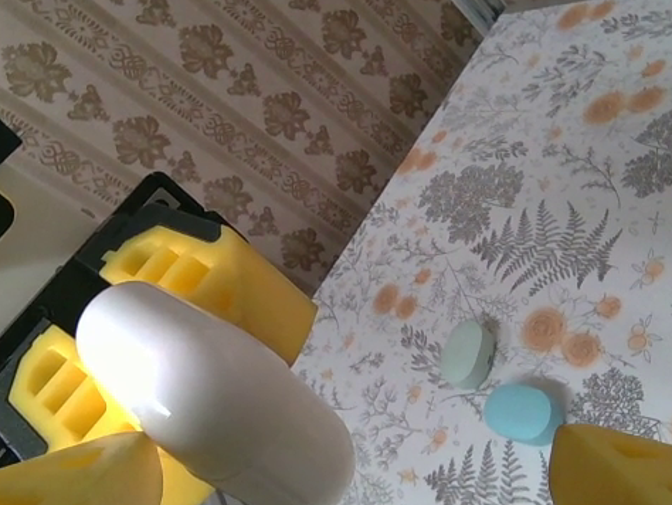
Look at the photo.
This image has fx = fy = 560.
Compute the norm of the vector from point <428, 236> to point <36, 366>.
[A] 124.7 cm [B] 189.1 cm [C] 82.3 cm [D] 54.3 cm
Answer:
[D]
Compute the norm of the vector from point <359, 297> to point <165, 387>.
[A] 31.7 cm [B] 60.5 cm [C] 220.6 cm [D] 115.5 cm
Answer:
[B]
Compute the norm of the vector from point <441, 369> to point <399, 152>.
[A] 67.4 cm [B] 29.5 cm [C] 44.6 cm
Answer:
[C]
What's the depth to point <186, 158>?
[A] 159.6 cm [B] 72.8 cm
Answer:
[B]
